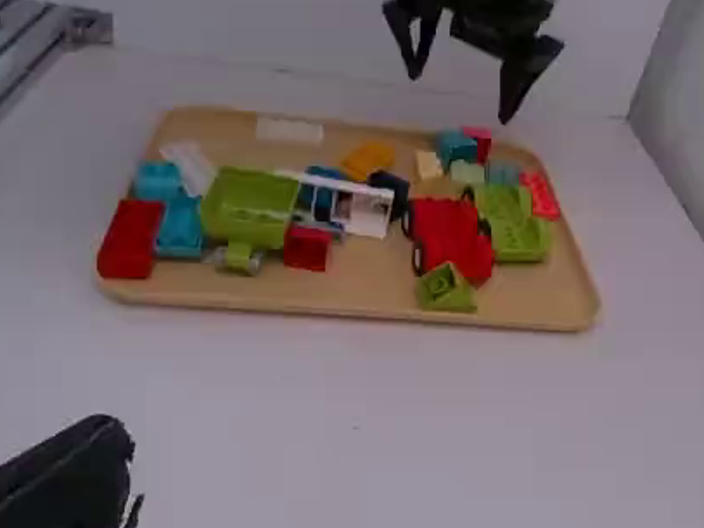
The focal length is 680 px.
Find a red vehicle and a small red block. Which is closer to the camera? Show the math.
Red vehicle: at (447, 232), depth ~ 55.0 cm
Small red block: at (125, 255), depth ~ 46.6 cm
Depths: 46.6 < 55.0
Closer: small red block
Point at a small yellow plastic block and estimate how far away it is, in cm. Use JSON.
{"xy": [371, 158], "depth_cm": 62.5}
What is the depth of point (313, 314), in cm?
48.6
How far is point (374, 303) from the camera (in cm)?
50.5
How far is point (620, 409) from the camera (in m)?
0.476
